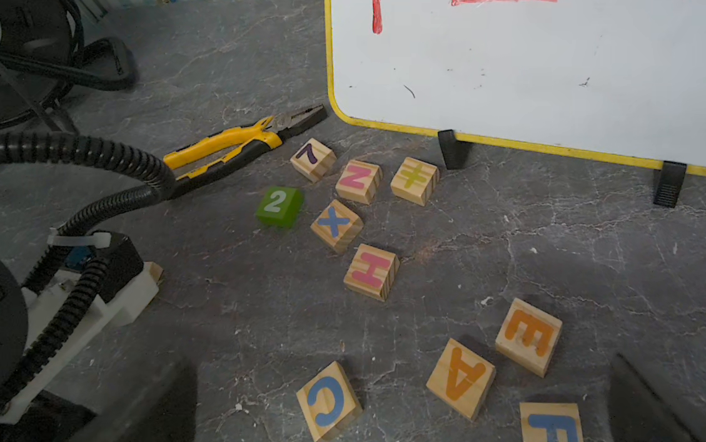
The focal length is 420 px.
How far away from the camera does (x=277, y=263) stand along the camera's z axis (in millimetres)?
362

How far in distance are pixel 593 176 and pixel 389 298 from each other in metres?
0.176

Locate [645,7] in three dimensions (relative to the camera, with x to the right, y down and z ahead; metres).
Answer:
(0.191, -0.129, 0.237)

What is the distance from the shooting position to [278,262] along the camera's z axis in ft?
1.190

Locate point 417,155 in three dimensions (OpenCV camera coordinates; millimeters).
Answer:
(59, -56, 368)

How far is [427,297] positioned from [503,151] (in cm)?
13.1

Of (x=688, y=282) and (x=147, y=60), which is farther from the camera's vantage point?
(x=147, y=60)

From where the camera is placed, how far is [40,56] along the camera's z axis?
538mm

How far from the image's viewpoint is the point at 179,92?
0.553m

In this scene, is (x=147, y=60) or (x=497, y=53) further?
(x=147, y=60)

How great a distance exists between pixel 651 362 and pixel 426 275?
0.144 m

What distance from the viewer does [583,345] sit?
0.252m

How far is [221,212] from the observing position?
1.365 feet

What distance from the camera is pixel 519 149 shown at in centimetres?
33.3

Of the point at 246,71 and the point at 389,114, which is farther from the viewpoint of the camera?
the point at 246,71

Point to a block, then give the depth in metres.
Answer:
[461, 378], 0.256 metres

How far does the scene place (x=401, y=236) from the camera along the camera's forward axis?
0.333 metres

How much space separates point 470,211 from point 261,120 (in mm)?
260
